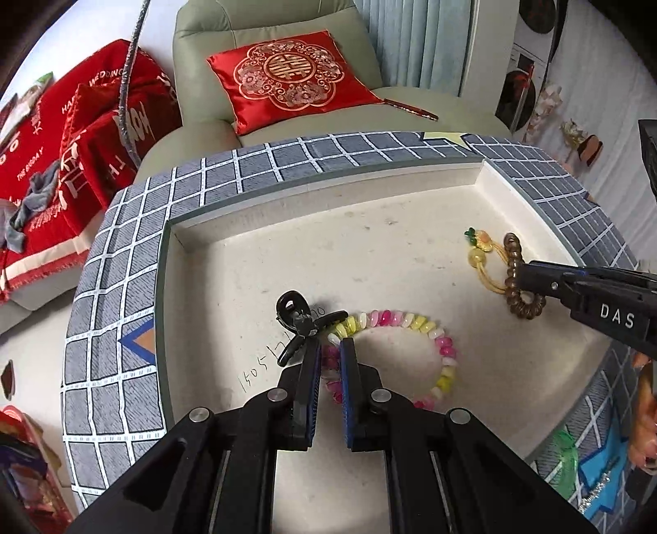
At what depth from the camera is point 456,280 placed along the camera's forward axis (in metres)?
0.16

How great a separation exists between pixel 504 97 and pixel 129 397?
1.79 metres

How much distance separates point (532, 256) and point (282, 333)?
21.7 cm

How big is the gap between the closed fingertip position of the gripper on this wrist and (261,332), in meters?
0.04

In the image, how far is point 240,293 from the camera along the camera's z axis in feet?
0.50

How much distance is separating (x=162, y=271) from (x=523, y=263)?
0.769ft

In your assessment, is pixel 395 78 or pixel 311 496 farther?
pixel 395 78

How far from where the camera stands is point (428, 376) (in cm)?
12.2

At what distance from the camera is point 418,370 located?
124 mm

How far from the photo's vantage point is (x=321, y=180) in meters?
0.17

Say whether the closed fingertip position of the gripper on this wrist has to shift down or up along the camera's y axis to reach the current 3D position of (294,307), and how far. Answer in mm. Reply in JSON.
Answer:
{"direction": "up", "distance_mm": 21}

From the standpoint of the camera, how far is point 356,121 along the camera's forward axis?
50.9cm

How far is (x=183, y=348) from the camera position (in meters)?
0.12

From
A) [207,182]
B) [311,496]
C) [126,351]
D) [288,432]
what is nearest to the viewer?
[288,432]

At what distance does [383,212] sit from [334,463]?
17.4 cm

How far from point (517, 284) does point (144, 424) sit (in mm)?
259

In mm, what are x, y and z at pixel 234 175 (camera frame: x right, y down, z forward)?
(-103, -111, 237)

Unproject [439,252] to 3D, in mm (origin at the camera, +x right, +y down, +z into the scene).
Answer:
(77, -21, 170)

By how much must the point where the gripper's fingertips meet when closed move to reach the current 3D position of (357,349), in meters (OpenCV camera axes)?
(0.014, 0.002, 0.001)

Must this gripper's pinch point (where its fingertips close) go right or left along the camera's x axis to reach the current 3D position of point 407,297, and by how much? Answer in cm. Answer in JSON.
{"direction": "right", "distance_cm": 4.7}

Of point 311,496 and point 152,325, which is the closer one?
point 311,496

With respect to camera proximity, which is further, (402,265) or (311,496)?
(402,265)

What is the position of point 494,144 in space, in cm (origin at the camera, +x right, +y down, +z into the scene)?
(26.0, -21.7, 29.9)

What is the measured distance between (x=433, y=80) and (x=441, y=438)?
3.471 ft

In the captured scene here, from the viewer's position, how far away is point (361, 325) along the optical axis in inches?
5.43

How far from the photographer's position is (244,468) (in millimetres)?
47

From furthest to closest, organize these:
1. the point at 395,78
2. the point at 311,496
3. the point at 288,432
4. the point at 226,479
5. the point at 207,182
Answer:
the point at 395,78 > the point at 207,182 > the point at 311,496 > the point at 288,432 > the point at 226,479
